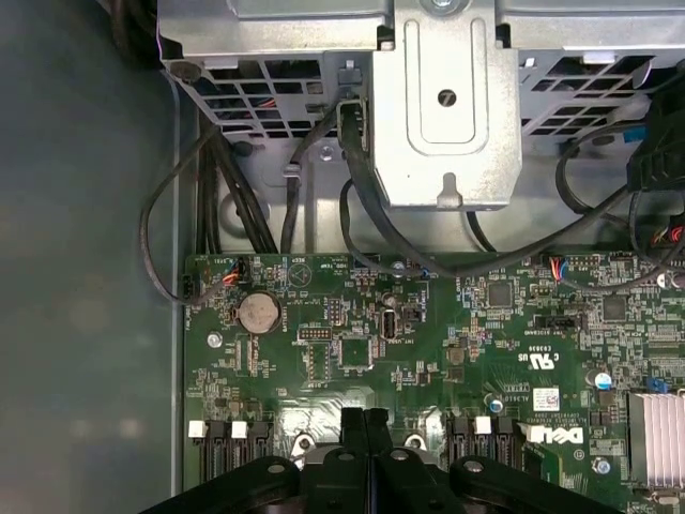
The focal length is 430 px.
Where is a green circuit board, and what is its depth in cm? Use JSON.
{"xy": [500, 348], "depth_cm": 21.4}
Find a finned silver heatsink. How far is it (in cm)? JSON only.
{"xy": [657, 414], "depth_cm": 20.3}
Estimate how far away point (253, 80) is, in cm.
16.4
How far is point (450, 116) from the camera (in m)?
0.138
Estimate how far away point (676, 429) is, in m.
0.203
